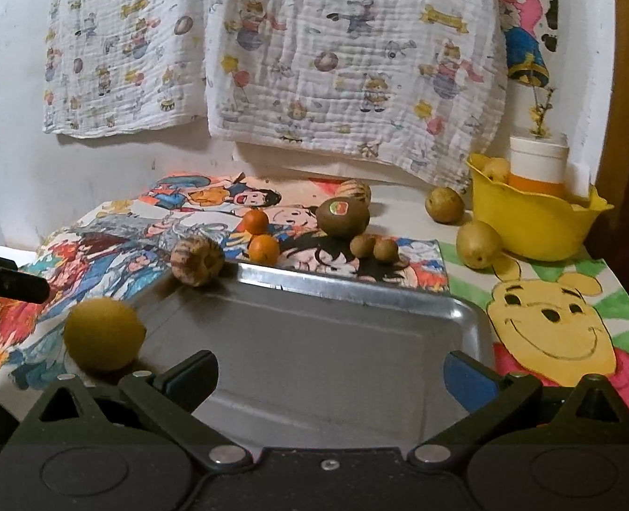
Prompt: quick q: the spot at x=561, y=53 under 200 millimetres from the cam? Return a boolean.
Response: false

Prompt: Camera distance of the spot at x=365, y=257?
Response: 39.5 centimetres

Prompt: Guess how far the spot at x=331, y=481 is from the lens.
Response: 4.8 centimetres

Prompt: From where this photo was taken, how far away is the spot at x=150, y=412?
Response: 6.6 centimetres

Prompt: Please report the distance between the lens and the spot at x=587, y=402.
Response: 6.3 centimetres

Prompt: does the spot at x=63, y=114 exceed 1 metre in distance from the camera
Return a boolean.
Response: false

